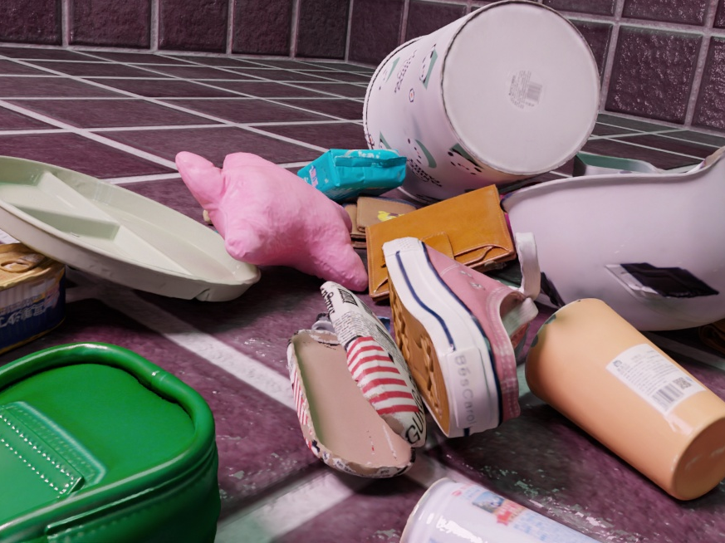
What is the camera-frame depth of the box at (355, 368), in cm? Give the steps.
Opposite edges: (322, 284), (402, 473)
Real span parallel to the image plane ≈ 12.4 cm
Span in the image = √((402 − 322)² + (473 − 284)²) = 205 px
Focal length ≈ 760 px
Depth = focal length × real span / span in the image = 760 × 12.4 / 205 = 46.0 cm
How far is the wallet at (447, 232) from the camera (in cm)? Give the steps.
Opposite edges: (367, 265), (508, 222)
Real span parallel to the image plane ≈ 13.2 cm
Span in the image = √((508 − 367)² + (265 − 222)²) = 147 px
Depth = focal length × real span / span in the image = 760 × 13.2 / 147 = 68.2 cm
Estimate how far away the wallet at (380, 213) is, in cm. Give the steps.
Opposite edges: (353, 246), (411, 203)
Real span parallel to the image plane ≈ 8.0 cm
Span in the image = √((411 − 353)² + (246 − 203)²) = 72 px
Depth = focal length × real span / span in the image = 760 × 8.0 / 72 = 84.4 cm
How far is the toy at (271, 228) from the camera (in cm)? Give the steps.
Opposite edges: (176, 155), (366, 286)
Real span parallel to the image plane ≈ 20.6 cm
Span in the image = √((366 − 176)² + (286 − 155)²) = 231 px
Depth = focal length × real span / span in the image = 760 × 20.6 / 231 = 67.8 cm
